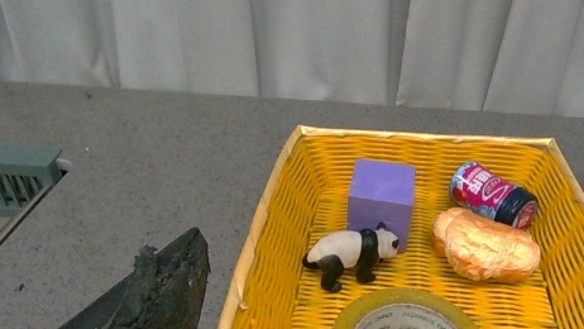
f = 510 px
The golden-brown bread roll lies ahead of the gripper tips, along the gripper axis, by 247 mm.
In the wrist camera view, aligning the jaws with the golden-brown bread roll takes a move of 88 mm to the right and 215 mm down.
